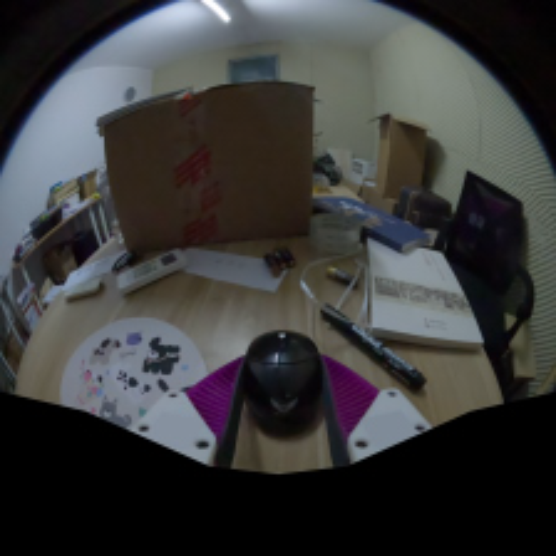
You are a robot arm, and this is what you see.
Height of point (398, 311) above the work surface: 1.7 cm
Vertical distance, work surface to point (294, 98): 28.0 cm
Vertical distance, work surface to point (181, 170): 16.1 cm
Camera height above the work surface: 18.9 cm
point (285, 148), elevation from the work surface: 18.0 cm
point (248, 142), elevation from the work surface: 19.6 cm
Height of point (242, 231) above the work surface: 2.4 cm
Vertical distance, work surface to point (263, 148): 18.2 cm
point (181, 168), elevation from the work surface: 16.5 cm
